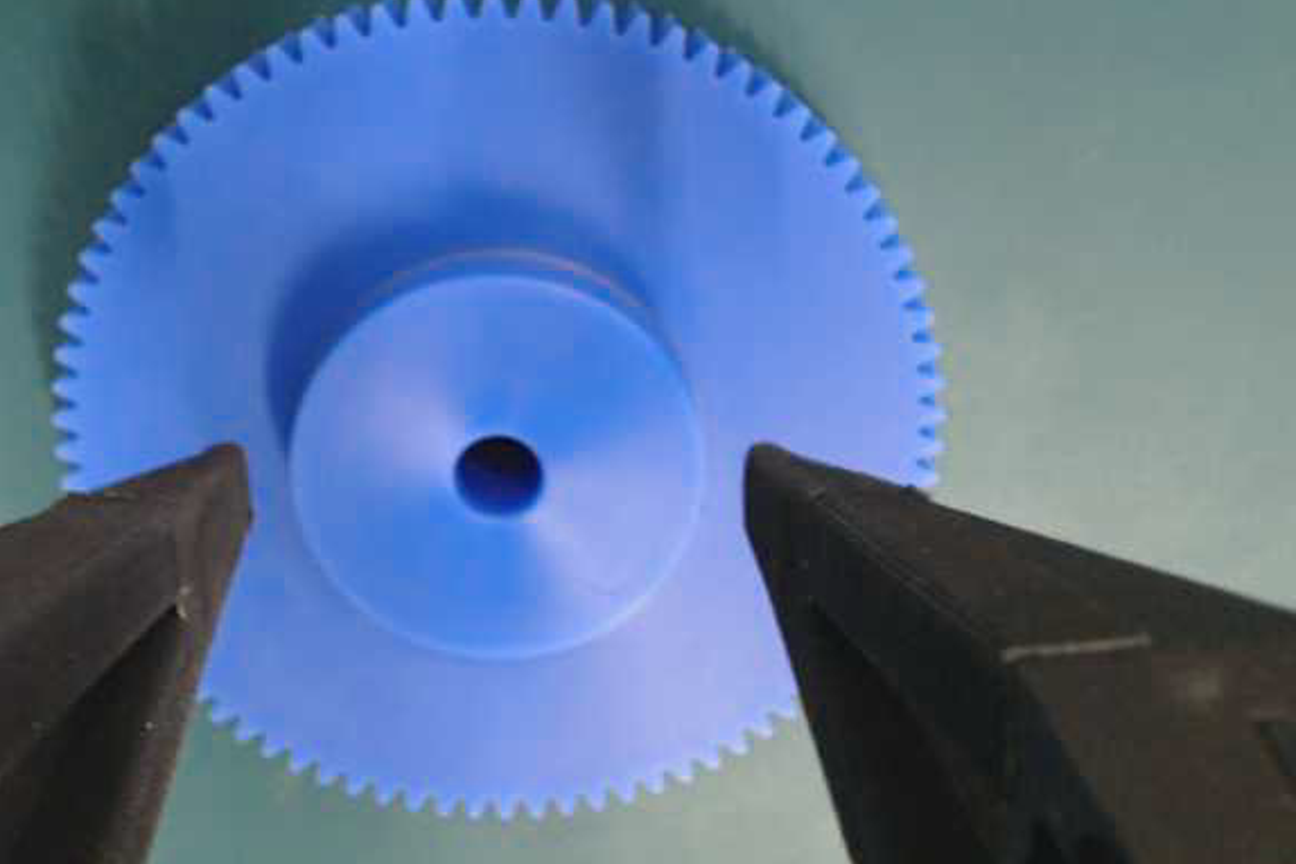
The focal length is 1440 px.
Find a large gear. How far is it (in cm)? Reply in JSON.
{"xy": [416, 215], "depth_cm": 20.5}
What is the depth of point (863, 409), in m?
0.217
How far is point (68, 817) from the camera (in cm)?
12.8
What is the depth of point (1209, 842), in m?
0.083
